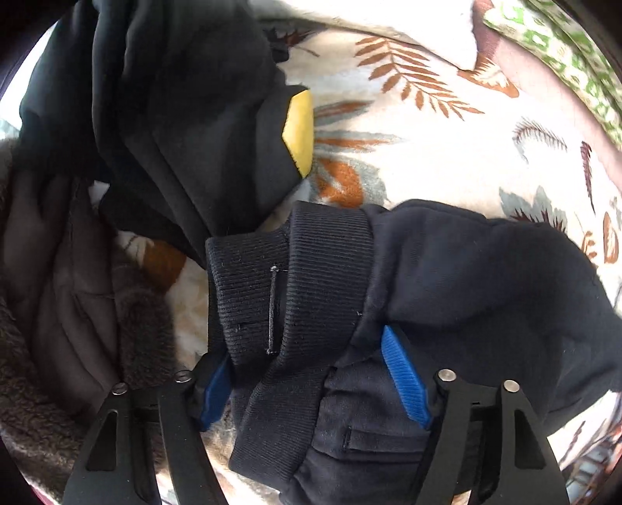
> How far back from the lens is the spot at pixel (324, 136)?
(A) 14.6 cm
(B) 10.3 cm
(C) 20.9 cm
(C)
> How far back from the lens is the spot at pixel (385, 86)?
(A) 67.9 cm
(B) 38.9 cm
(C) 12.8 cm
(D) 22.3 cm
(D)
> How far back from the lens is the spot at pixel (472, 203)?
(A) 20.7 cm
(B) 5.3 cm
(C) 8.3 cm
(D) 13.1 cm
(A)
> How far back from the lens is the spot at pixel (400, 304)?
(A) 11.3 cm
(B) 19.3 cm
(A)
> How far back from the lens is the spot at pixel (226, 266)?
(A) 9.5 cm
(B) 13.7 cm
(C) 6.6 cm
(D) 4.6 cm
(A)
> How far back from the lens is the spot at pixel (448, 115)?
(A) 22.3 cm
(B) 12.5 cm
(A)
